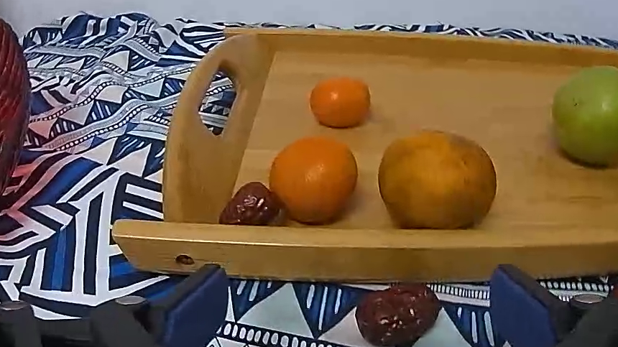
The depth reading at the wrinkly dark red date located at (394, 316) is 19.1 cm.
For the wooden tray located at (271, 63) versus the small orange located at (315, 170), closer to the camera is the small orange.
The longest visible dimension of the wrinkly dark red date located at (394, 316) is 3.2 cm.
